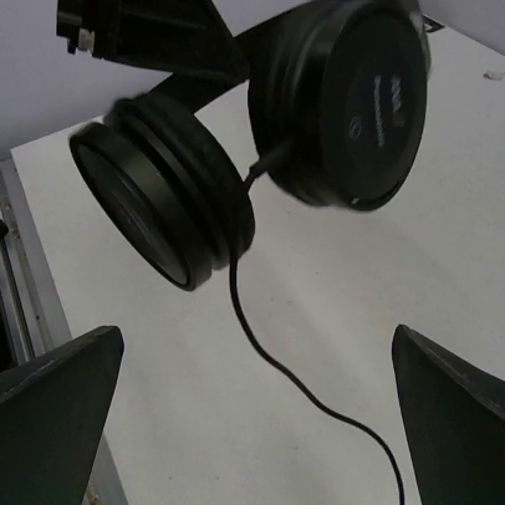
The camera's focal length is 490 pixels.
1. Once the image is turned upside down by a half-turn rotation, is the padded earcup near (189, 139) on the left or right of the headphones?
Right.
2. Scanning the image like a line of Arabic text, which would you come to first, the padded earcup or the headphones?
The headphones.
